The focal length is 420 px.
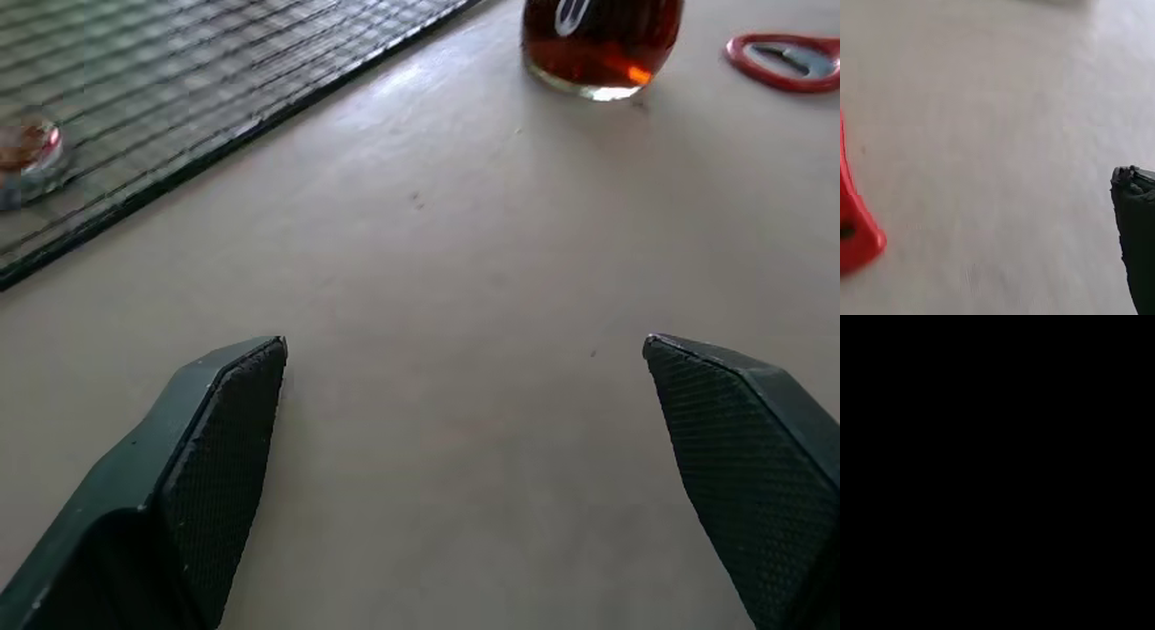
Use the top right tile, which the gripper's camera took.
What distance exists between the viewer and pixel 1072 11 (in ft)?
0.668

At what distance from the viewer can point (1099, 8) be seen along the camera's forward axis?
0.206 m

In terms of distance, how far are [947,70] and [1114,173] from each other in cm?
9.0

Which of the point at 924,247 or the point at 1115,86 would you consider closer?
the point at 924,247

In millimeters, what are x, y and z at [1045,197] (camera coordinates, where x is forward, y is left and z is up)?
(140, -15, -13)

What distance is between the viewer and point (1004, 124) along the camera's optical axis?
0.157 m

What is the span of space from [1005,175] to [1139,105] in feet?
0.203

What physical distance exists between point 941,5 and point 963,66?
4.6 cm

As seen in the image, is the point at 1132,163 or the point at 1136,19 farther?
the point at 1136,19

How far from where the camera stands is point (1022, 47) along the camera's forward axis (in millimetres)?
185

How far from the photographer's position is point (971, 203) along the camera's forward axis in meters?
0.135

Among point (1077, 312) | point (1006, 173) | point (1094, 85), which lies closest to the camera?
point (1077, 312)

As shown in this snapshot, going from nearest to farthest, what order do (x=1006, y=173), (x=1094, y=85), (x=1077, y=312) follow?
1. (x=1077, y=312)
2. (x=1006, y=173)
3. (x=1094, y=85)

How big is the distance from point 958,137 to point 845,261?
0.058 meters

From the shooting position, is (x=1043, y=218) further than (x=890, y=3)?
No

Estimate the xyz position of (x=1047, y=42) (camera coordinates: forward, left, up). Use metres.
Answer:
(0.188, -0.021, 0.050)

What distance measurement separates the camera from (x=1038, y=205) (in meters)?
0.138

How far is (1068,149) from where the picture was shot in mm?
153

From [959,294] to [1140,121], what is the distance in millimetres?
93

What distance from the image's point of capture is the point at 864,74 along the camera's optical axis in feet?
0.542

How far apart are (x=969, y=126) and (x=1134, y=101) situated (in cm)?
6.4

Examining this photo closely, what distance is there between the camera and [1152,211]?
8.7 cm

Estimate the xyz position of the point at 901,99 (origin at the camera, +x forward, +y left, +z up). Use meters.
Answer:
(0.159, 0.037, 0.023)
